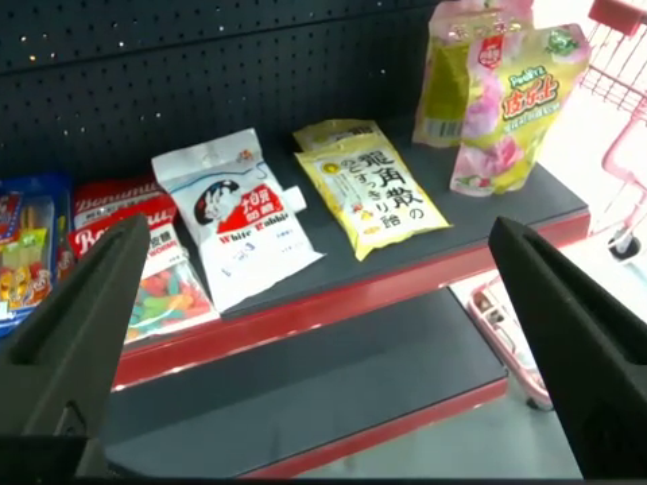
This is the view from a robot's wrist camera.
<question>Give me the range from the camera to point column 179, row 134. Tell me briefly.</question>
<answer>Depth: 60.6 cm.</answer>
<question>Which sits in front relative to the camera, point column 119, row 77 or point column 639, row 201? Answer in a sentence.</question>
<answer>It's point column 119, row 77.</answer>
<question>What's the distance to point column 341, row 222 from the camera position? Tell me briefly.</question>
<answer>Maybe 55.1 cm.</answer>
<question>What's the depth to point column 425, row 290? Tell me briefly.</question>
<answer>55.1 cm or so.</answer>
